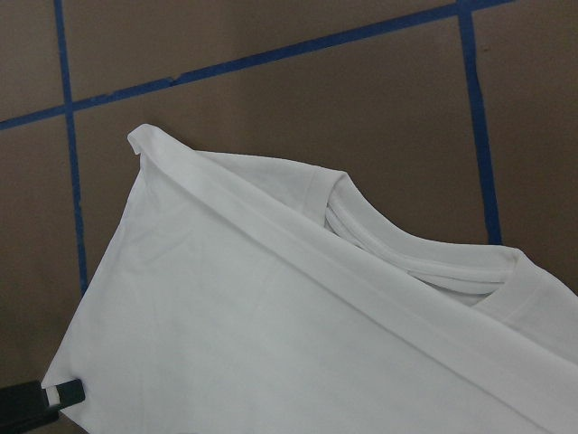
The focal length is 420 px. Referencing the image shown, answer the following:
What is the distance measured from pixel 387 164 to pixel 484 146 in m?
0.074

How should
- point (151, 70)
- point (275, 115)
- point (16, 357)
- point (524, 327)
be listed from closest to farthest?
point (524, 327) < point (275, 115) < point (151, 70) < point (16, 357)

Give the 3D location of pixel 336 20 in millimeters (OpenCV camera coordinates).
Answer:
(40, -168, 360)

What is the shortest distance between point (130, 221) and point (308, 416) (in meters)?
0.247

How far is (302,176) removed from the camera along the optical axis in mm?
364

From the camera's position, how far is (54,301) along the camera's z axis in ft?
1.451

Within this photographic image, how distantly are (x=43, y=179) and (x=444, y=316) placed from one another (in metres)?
0.420

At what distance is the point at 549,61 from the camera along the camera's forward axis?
0.313 metres

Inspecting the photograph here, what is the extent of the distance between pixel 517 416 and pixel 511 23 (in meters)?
0.298

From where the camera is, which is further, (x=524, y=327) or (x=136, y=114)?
(x=136, y=114)

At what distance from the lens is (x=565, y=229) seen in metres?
0.310

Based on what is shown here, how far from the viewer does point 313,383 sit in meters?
0.360

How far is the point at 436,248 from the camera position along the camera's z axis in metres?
0.332

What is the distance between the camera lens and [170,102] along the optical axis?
1.323 feet

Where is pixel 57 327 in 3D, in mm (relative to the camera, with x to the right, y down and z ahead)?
(-246, 119, 441)

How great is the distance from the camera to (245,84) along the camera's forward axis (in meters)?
0.382

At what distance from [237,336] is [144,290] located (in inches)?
4.13

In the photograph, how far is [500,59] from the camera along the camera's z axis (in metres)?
0.322

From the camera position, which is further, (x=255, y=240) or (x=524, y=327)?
(x=255, y=240)

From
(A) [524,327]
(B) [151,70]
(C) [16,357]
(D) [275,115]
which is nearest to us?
(A) [524,327]

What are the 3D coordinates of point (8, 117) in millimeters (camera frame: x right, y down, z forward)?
(-312, -108, 461)

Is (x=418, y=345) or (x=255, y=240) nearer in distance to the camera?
(x=418, y=345)

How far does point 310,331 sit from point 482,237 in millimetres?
161
